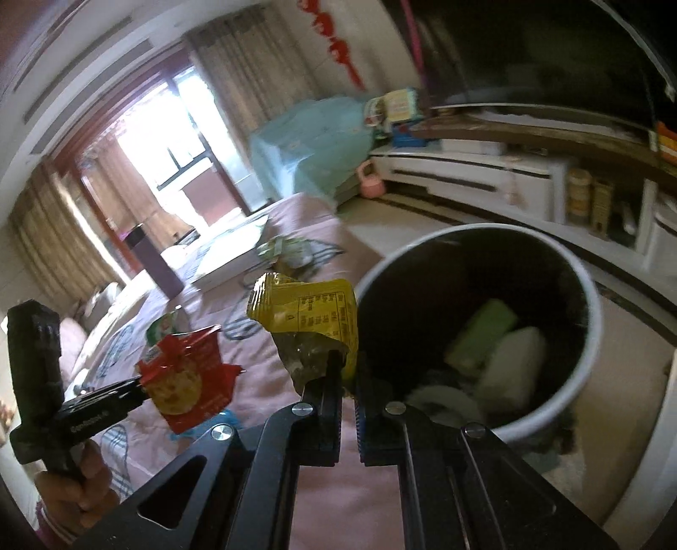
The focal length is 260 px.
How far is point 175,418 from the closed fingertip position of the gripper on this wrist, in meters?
0.14

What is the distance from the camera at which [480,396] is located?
198 millimetres

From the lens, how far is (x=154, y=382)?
0.450 feet

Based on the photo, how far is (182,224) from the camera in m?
3.23

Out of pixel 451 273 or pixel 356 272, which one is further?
pixel 356 272

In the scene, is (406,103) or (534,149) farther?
(406,103)

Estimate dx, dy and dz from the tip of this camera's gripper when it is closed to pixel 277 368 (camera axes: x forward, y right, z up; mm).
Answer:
(109, -65, -39)

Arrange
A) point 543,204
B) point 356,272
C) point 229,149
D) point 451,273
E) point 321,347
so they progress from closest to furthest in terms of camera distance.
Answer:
point 321,347
point 451,273
point 356,272
point 543,204
point 229,149

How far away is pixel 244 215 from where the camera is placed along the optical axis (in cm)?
253.5

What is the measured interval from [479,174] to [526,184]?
0.737 ft

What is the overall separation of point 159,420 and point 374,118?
1.72 meters

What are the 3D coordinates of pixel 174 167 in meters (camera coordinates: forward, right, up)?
(2.931, -2.478, 1.808)

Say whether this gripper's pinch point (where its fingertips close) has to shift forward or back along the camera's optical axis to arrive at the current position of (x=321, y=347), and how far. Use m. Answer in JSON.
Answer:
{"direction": "back", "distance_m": 0.022}

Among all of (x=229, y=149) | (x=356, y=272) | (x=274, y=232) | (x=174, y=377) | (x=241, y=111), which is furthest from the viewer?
(x=229, y=149)

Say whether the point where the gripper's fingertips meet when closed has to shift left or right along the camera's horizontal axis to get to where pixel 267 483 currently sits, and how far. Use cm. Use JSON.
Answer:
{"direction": "left", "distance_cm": 1.8}

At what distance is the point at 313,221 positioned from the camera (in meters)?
0.51

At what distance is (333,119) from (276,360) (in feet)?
5.67

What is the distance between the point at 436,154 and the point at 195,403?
4.150 ft

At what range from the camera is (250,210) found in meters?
2.49

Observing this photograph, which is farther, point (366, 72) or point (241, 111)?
point (241, 111)

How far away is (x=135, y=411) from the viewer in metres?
0.28

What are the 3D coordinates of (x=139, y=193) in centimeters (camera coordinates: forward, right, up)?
(268.5, -291.2, 139.5)

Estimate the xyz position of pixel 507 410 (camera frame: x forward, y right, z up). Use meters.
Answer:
(0.167, 0.136, -0.099)

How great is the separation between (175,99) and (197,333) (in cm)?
279.7

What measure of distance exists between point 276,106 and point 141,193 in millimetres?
2397

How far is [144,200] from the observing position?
2.76 meters

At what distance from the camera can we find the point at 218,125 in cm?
187.3
